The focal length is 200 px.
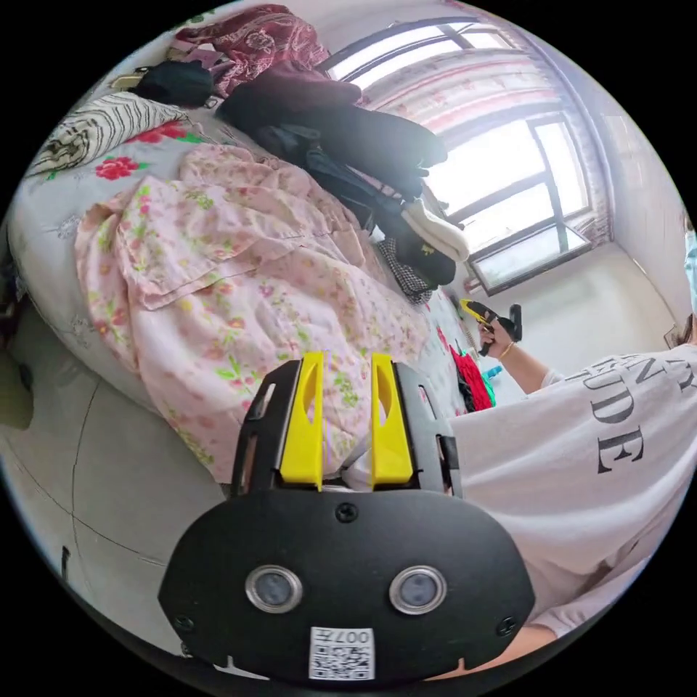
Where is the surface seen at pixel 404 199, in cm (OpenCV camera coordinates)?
(18.0, -52.2, 55.7)

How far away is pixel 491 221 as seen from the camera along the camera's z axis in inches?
70.33

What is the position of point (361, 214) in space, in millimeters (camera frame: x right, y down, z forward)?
(38, -501, 630)

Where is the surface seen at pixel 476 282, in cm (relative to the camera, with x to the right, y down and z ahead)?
(150.1, -85.8, 207.7)

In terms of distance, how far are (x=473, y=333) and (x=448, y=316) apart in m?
0.98

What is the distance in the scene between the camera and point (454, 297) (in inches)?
93.23

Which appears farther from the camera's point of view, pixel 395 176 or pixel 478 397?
pixel 478 397

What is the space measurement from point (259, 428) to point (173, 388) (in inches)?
5.15

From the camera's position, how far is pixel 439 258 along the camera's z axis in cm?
69.3

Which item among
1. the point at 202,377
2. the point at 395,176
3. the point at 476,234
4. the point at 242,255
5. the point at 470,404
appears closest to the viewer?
the point at 202,377

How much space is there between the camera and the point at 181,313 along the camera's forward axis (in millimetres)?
153

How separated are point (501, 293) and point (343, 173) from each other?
7.934 feet

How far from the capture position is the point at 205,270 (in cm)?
18.6

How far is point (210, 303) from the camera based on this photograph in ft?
0.59

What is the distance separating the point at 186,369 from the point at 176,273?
0.11 m

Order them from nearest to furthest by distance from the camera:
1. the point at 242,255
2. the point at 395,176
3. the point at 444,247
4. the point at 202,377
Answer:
the point at 202,377, the point at 242,255, the point at 395,176, the point at 444,247

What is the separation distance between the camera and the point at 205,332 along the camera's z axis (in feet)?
0.55

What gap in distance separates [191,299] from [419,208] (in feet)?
2.35

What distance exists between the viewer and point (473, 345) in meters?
2.06

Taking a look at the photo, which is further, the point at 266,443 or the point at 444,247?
the point at 444,247

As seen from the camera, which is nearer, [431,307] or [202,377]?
[202,377]

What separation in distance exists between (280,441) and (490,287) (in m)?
2.47

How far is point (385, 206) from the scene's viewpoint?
1.924ft
